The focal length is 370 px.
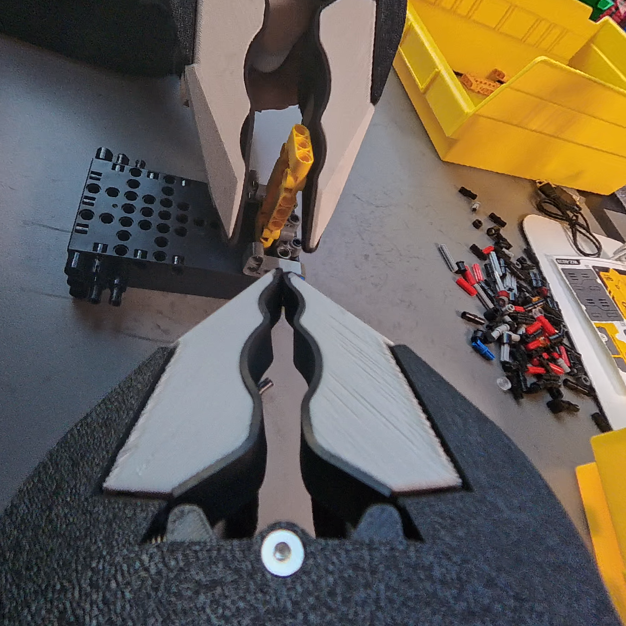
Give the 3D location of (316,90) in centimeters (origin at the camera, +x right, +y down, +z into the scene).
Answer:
(0.1, -9.5, 16.0)

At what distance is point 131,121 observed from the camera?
22.7 centimetres

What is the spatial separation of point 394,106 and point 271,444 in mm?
352

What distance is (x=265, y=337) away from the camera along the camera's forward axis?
0.332ft

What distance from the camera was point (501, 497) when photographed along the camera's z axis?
65 millimetres

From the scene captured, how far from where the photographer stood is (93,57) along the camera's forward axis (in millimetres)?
233

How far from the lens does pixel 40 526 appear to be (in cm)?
5.5

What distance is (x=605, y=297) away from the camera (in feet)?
1.095

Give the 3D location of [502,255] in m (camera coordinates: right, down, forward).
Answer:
(0.151, -0.047, 0.313)

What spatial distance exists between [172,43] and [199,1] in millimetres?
162

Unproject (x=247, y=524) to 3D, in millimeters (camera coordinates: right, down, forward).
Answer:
(-27, 85, 148)

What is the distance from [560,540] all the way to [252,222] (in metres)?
0.162

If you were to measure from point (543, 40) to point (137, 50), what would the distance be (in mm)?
493

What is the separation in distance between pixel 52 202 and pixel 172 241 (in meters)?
0.072

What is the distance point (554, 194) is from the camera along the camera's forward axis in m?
0.394

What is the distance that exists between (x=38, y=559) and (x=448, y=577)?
0.189 feet

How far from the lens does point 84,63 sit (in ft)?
0.766

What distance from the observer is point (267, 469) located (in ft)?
0.532
